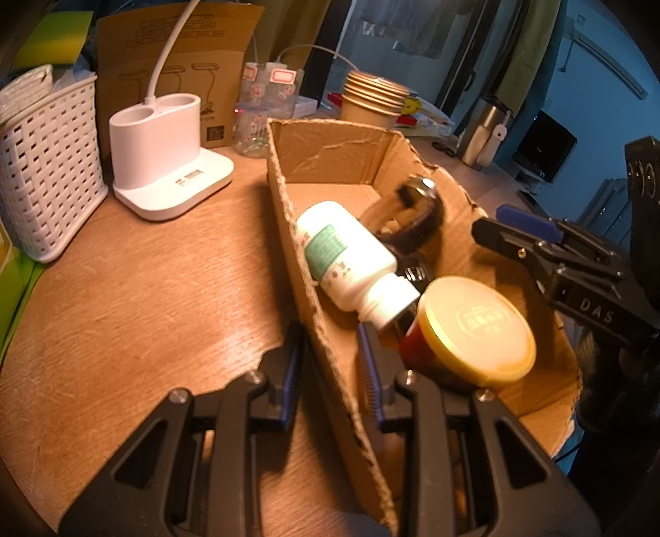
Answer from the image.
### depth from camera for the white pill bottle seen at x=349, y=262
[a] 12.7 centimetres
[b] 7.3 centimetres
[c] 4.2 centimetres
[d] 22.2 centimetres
[a] 12.7 centimetres

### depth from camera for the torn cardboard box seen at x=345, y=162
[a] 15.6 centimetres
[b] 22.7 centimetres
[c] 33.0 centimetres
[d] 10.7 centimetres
[b] 22.7 centimetres

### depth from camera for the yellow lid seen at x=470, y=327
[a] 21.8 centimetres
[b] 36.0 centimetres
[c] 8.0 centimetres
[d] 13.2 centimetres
[c] 8.0 centimetres

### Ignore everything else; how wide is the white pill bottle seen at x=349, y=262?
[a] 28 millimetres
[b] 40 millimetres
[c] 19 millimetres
[b] 40 millimetres

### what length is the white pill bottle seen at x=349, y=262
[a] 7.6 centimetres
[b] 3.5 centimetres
[a] 7.6 centimetres

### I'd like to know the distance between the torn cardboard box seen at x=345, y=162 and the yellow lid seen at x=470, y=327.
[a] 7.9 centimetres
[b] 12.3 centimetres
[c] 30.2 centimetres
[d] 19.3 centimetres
[d] 19.3 centimetres

